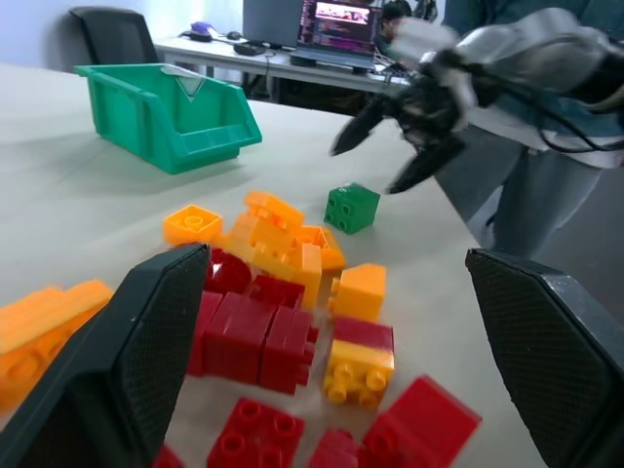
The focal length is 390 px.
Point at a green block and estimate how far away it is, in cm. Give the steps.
Pixel: (352, 204)
Edges: (328, 202), (375, 215)
Size in pixels = sqrt((375 - 328)^2 + (215 - 202)^2) = 49 px
Real size: about 4.7 cm
Depth = focal length * real size / size in pixels = 390 * 4.7 / 49 = 37.4 cm
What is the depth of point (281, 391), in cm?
18.7
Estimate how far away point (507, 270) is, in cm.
8.4
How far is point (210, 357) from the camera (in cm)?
18.5
